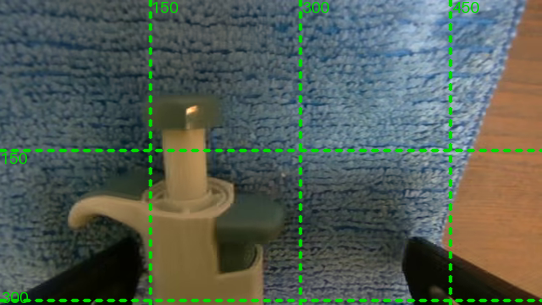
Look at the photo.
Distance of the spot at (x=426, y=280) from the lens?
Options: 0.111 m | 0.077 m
0.077 m
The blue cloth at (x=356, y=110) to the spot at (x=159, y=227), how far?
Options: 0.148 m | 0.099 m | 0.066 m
0.066 m
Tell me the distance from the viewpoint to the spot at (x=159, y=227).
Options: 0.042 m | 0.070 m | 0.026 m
0.070 m
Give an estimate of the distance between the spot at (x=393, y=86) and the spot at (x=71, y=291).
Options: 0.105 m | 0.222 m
0.105 m
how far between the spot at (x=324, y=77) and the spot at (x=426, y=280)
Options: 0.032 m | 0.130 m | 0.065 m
0.065 m
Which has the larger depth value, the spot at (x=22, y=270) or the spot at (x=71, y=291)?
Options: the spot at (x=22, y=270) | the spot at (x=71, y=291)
the spot at (x=22, y=270)
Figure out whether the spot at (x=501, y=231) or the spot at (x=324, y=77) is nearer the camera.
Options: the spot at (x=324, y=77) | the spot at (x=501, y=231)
the spot at (x=324, y=77)
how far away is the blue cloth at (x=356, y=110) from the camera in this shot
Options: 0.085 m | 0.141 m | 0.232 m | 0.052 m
0.085 m
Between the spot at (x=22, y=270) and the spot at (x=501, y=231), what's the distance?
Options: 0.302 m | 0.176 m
0.176 m
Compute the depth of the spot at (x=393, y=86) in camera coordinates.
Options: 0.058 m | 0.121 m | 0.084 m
0.084 m
